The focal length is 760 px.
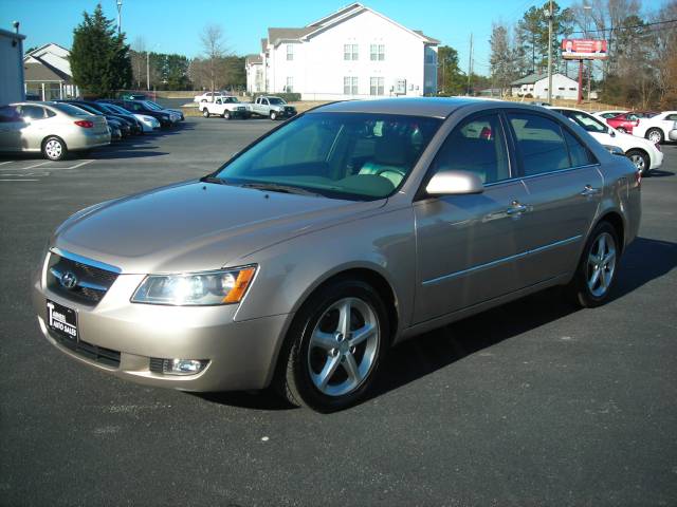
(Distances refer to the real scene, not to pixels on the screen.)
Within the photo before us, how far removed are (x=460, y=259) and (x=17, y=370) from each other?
276 cm

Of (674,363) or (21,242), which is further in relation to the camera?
(21,242)

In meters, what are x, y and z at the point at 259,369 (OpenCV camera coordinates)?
(-0.38, 0.56, 3.66)

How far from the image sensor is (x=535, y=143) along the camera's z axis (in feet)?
18.0

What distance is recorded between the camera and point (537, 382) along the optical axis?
4.53 metres

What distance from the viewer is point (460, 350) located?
5.12 m

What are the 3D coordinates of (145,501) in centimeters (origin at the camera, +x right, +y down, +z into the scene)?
(-80, 103, 314)

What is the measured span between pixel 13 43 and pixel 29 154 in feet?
42.4

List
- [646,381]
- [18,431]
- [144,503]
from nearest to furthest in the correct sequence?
[144,503]
[18,431]
[646,381]

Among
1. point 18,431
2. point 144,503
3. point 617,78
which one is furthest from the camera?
point 617,78

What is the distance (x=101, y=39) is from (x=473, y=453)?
186 ft

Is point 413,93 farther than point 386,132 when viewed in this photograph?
Yes

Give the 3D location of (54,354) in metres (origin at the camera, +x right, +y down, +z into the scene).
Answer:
(-1.82, 0.65, 4.86)

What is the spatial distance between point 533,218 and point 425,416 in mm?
1792

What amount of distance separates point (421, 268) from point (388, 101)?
59.8 inches

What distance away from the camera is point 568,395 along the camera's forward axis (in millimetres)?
4340

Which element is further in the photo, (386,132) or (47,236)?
(47,236)

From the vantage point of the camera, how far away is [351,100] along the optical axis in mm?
5840

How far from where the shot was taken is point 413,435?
3775 millimetres

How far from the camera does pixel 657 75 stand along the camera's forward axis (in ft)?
209

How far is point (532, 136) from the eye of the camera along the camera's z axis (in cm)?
547

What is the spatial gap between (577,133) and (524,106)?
2.21ft

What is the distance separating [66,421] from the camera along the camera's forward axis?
3877 mm
